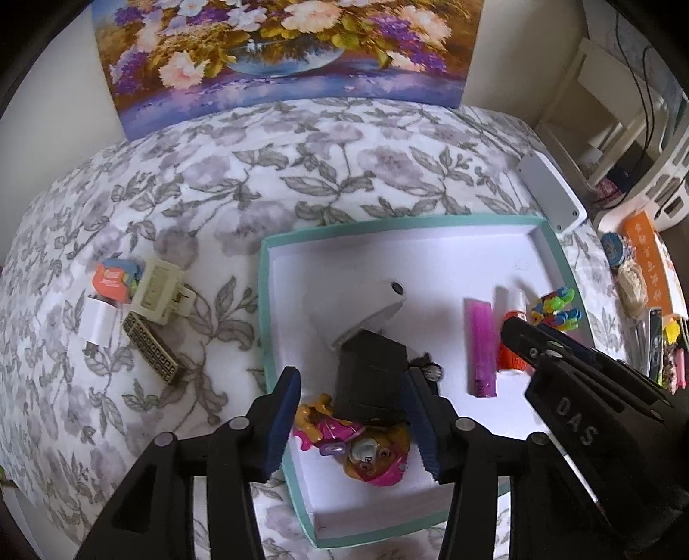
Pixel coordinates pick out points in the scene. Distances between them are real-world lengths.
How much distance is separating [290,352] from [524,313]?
0.195 meters

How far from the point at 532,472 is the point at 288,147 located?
333mm

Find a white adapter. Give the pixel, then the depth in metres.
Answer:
(361, 310), 0.156 metres

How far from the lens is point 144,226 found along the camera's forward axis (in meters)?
0.221

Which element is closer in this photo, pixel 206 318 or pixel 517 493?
pixel 517 493

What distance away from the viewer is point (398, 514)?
15.1 cm

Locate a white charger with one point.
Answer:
(97, 323)

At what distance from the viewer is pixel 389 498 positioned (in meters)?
0.156

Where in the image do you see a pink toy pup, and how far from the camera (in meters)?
[357, 446], 0.142 meters

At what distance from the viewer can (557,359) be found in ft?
0.239

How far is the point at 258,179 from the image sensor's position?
24.5cm

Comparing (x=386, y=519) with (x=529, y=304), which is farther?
(x=529, y=304)

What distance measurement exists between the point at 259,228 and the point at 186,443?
19.6 centimetres

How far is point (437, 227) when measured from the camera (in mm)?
216

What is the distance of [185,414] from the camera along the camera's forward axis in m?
0.169

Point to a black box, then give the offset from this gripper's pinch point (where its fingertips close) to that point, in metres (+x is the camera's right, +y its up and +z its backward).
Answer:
[371, 379], offset (0.013, -0.010, -0.020)

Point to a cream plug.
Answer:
[157,293]

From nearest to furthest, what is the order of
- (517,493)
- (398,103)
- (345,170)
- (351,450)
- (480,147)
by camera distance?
(517,493), (351,450), (345,170), (480,147), (398,103)

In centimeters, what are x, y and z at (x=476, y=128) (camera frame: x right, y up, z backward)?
(20.0, 27.4, -31.3)

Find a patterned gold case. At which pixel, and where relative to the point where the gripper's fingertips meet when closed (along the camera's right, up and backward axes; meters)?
(153, 350), offset (-0.158, -0.003, -0.039)

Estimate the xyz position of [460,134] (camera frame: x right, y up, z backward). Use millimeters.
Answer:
(159, 240, -297)

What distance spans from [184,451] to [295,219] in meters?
0.205

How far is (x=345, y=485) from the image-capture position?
15.9 centimetres
